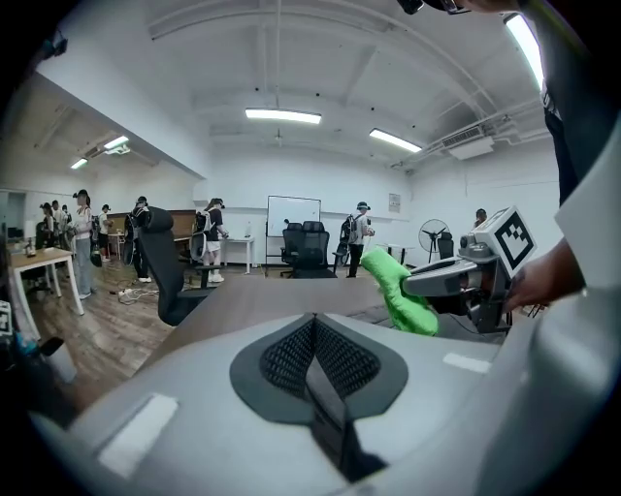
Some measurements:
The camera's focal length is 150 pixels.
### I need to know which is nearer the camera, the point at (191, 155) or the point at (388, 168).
point at (191, 155)

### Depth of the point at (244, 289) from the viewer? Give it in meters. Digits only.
0.59

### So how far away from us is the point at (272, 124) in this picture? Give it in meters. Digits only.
2.52

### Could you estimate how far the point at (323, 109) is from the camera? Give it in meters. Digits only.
2.18

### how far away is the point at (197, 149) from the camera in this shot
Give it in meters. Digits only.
2.18

